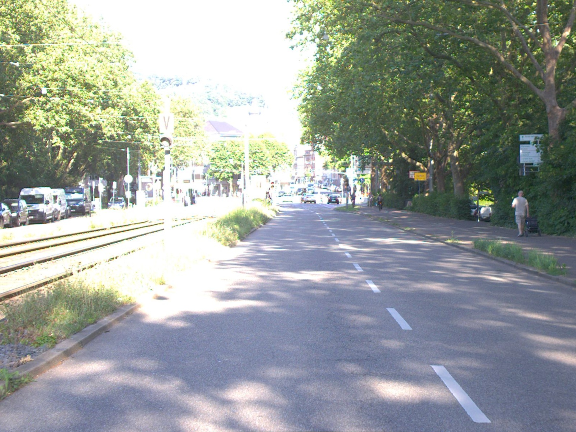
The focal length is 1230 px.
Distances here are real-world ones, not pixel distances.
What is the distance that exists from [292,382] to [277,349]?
229 centimetres

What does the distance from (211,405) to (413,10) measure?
124 feet

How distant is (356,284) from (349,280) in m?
1.04

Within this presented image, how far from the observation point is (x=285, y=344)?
1324cm

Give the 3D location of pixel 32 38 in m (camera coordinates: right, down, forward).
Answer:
(-15.02, -10.36, 72.55)

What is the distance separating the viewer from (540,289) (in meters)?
22.0

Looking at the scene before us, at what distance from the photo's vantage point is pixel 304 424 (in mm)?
8558

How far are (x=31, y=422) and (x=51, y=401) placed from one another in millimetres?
839

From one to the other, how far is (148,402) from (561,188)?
125 feet

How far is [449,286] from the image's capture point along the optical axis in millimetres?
22765

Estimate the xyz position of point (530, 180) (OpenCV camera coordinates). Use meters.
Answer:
(10.42, -1.50, 52.87)

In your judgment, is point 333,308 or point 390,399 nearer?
point 390,399

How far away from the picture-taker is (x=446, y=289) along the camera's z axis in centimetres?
2186

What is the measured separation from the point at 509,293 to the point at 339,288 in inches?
117

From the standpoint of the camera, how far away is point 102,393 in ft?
32.3

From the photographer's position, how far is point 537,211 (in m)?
43.8

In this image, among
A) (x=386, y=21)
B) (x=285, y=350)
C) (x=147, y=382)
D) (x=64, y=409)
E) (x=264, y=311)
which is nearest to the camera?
(x=64, y=409)

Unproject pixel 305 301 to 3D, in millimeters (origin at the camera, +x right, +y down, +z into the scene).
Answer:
(258, 1285, 18647)

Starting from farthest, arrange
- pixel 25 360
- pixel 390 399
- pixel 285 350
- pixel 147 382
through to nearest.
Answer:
pixel 285 350, pixel 25 360, pixel 147 382, pixel 390 399

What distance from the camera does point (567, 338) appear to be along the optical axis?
46.8 ft

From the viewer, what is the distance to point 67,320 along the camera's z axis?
13794mm

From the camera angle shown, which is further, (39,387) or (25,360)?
(25,360)
